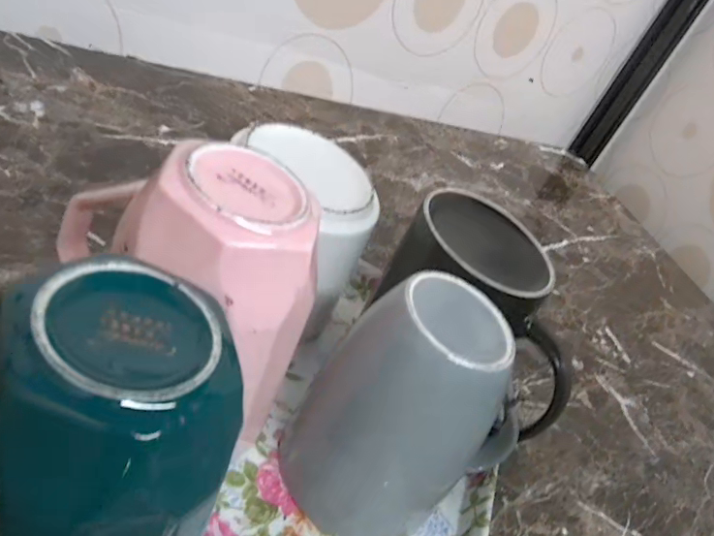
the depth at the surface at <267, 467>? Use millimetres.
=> Around 298 mm
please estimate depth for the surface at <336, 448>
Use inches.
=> Around 10.5 in
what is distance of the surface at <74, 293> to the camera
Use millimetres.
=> Around 175 mm
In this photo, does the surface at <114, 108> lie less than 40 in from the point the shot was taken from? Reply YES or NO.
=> YES
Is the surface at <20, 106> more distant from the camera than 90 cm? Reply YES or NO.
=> NO
